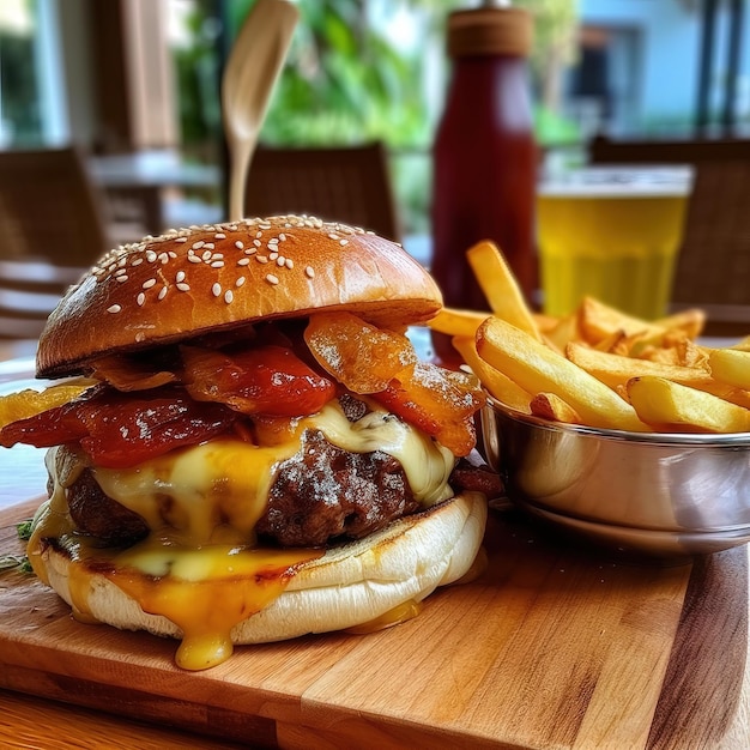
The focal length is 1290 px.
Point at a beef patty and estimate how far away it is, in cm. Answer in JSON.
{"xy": [292, 504], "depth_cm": 34.4}
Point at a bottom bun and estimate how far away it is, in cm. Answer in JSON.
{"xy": [325, 579], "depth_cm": 34.0}
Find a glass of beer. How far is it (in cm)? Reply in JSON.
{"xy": [611, 236], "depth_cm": 64.0}
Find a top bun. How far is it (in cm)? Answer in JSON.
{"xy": [230, 288], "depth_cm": 34.9}
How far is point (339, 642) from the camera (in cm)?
34.3
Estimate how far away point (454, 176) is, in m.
0.616
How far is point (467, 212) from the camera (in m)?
0.615
